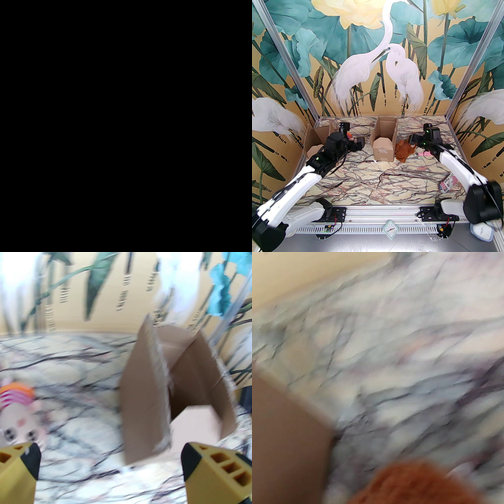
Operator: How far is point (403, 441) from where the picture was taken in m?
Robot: About 0.281 m.
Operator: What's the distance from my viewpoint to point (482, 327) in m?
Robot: About 0.307 m.
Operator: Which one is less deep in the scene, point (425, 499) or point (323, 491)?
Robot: Point (425, 499).
